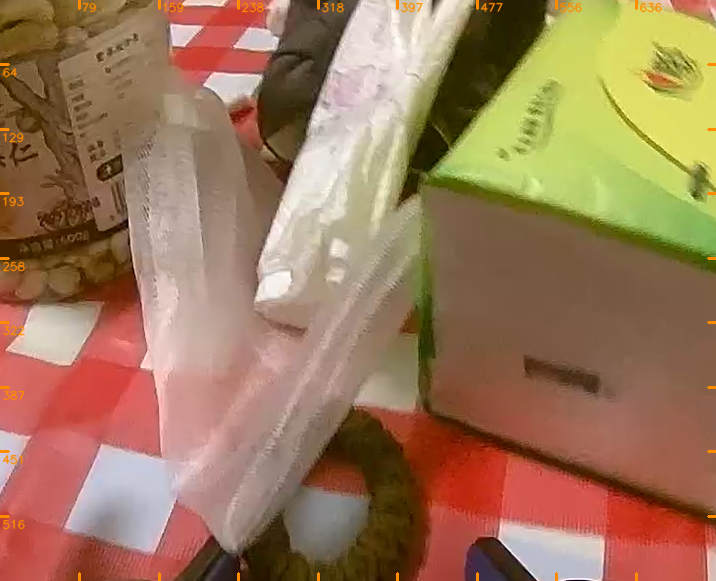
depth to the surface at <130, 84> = 209 mm.
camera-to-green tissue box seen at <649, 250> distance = 127 mm.
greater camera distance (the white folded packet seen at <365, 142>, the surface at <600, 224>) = The white folded packet seen at <365, 142>.
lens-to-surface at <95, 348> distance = 218 mm.
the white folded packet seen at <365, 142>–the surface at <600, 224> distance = 94 mm.
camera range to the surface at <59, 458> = 189 mm.
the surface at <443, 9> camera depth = 213 mm.
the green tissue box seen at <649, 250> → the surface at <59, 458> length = 159 mm.
